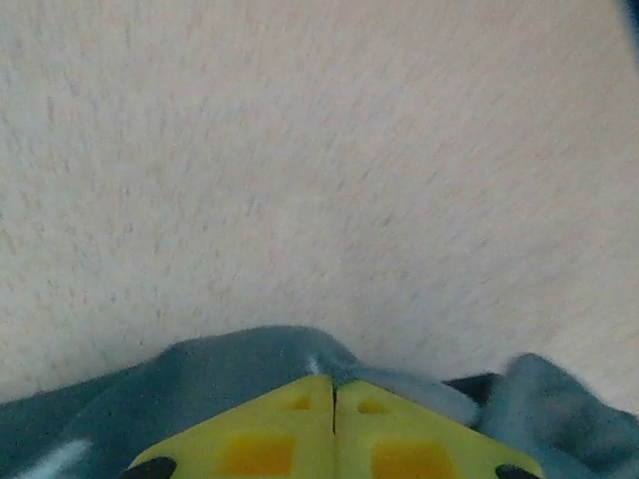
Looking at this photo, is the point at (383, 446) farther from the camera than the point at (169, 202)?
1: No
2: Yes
1: No
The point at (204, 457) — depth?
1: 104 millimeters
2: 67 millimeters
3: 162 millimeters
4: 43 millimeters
2: 67 millimeters
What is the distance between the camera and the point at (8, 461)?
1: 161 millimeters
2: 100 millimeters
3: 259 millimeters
3: 259 millimeters
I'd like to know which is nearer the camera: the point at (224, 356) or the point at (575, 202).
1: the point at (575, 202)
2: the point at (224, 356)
2: the point at (224, 356)
